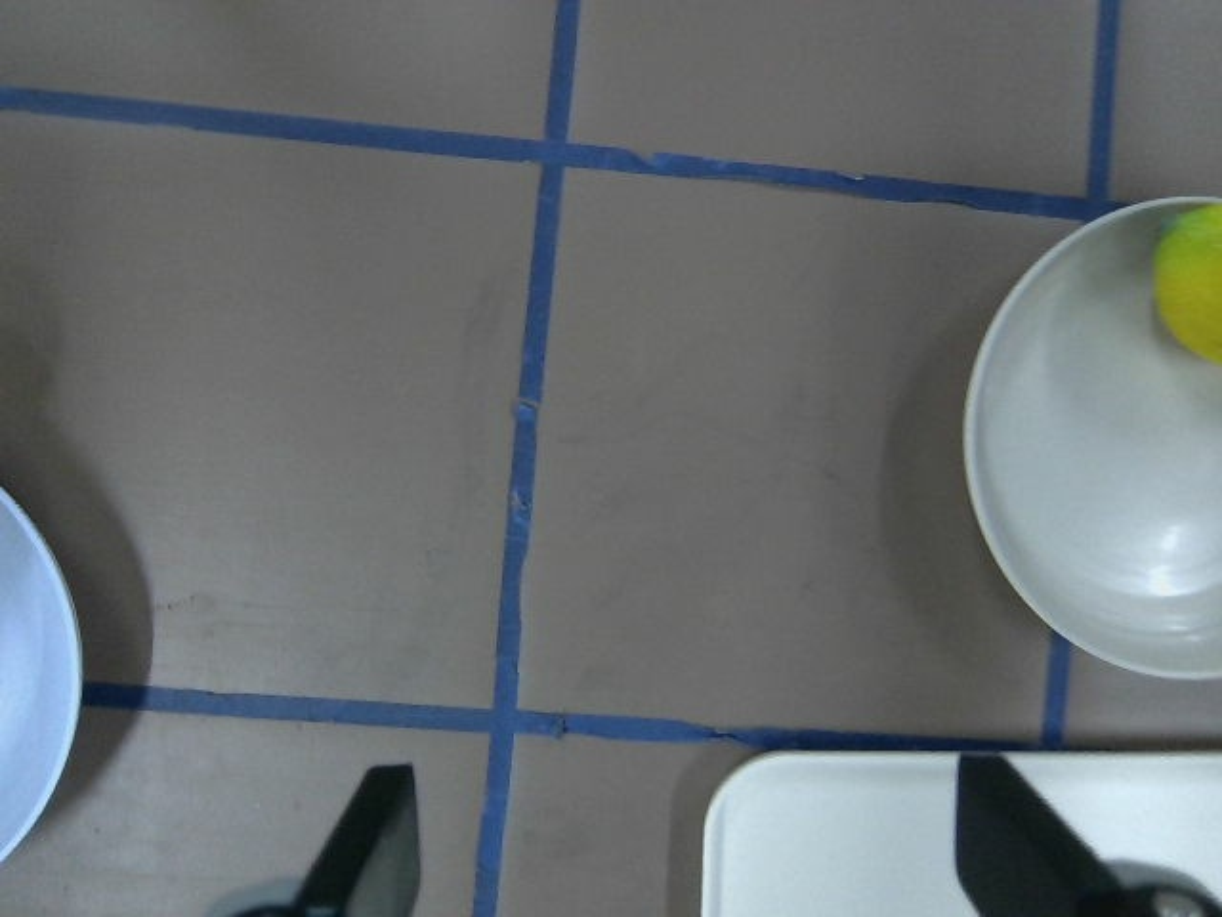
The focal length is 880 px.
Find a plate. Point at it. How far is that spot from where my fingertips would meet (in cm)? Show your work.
Where the fingertips would meet: pixel (682, 784), depth ≈ 16.0 cm
Plate: pixel (1093, 421), depth ≈ 38.5 cm
Ahead = object depth − fingertip depth = 38.5 − 16.0 = 22.5 cm
Right of the fingertips ≈ 19.5 cm
Down from the fingertips ≈ -7.4 cm
Straight-line distance = √(ahead² + right² + down²) = √(22.5² + 19.5² + (-7.4)²) = 30.7 cm
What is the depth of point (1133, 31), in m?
0.388
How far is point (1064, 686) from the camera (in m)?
0.387
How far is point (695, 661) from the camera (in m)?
0.376
